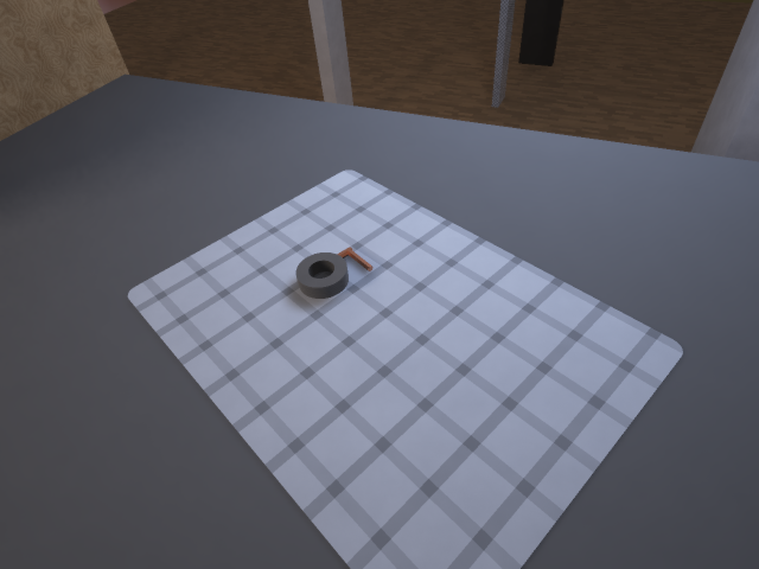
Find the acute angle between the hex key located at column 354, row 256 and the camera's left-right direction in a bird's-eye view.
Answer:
approx. 50°
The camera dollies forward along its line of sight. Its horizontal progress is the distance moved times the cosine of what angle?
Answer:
approx. 45°
